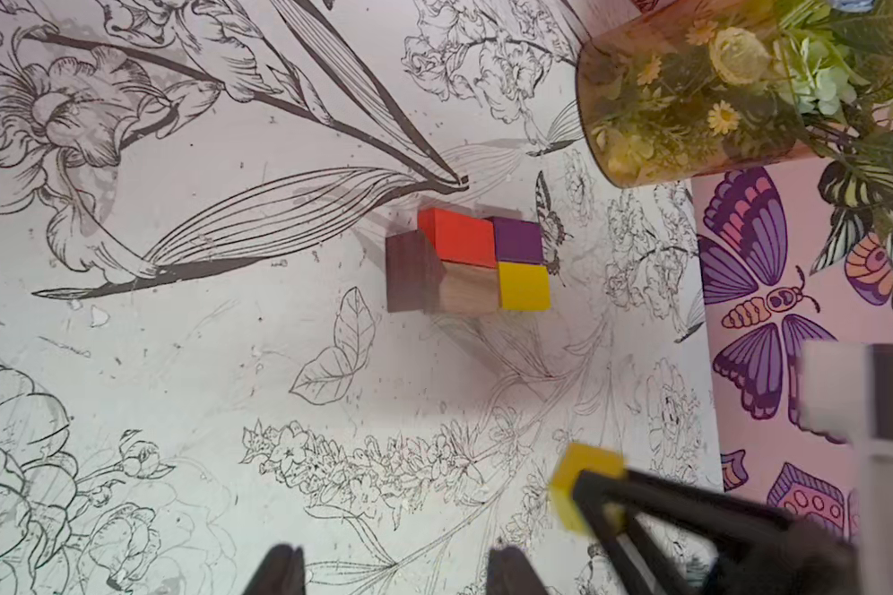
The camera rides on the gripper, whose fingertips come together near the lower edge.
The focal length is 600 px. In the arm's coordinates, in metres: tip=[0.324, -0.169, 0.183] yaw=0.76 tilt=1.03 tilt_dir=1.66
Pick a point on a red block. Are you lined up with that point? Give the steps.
Red block: pixel (462, 236)
Spot straight below the gripper: (42, 492)
Gap right in the picture ≈ 0.215 m
Gap up in the picture ≈ 0.128 m
Picture right, in the arm's axes = (cos(yaw), sin(yaw)) = (cos(0.76), sin(0.76)) = (0.725, 0.689)
Picture up, in the arm's axes = (-sin(yaw), cos(yaw)) = (-0.689, 0.725)
Move = gap right × picture right + gap up × picture up = 0.215 × (0.725, 0.689) + 0.128 × (-0.689, 0.725) = (0.068, 0.241) m
Target = tip + move = (0.324, -0.169) + (0.068, 0.241) = (0.392, 0.072) m
Distance to move = √(0.068² + 0.241²) = 0.250 m
Lined up (within 0.02 m)? 0.250 ≥ 0.02, so no
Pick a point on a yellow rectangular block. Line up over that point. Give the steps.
Yellow rectangular block: pixel (522, 277)
Spot straight below the gripper: (42, 492)
Gap right in the picture ≈ 0.283 m
Gap up in the picture ≈ 0.113 m
Picture right, in the arm's axes = (cos(yaw), sin(yaw)) = (cos(0.76), sin(0.76)) = (0.725, 0.689)
Picture up, in the arm's axes = (-sin(yaw), cos(yaw)) = (-0.689, 0.725)
Move = gap right × picture right + gap up × picture up = 0.283 × (0.725, 0.689) + 0.113 × (-0.689, 0.725) = (0.127, 0.277) m
Target = tip + move = (0.324, -0.169) + (0.127, 0.277) = (0.451, 0.108) m
Distance to move = √(0.127² + 0.277²) = 0.305 m
Lined up to begin with (within 0.02 m)? 0.305 ≥ 0.02, so no
